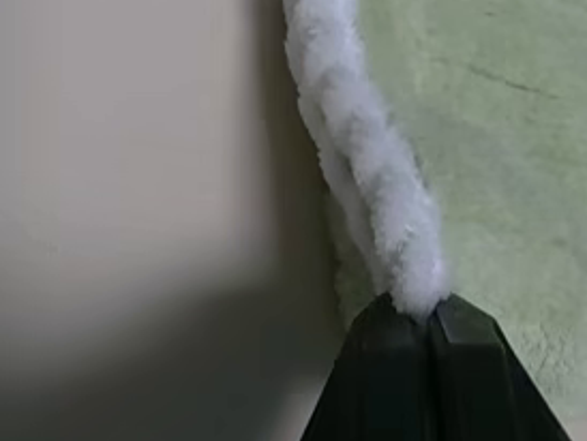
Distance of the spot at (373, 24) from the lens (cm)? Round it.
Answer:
I'd say 13 centimetres.
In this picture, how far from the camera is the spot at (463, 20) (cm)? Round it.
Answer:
It's roughly 14 centimetres from the lens.
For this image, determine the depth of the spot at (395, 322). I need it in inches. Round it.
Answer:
It's about 4 inches away.
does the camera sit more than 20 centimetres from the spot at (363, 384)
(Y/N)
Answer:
N
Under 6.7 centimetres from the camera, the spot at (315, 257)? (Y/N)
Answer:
N
